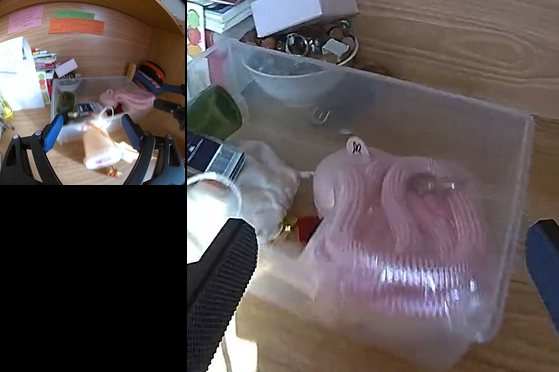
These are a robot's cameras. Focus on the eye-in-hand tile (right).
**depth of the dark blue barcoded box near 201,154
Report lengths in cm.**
22.3 cm.

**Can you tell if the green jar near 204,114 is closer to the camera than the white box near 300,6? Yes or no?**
Yes.

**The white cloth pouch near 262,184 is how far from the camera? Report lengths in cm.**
23.4 cm.

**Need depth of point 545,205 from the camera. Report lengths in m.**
0.288 m.

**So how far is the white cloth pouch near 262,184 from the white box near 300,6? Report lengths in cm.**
16.0 cm.

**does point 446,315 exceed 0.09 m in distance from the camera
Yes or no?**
Yes.

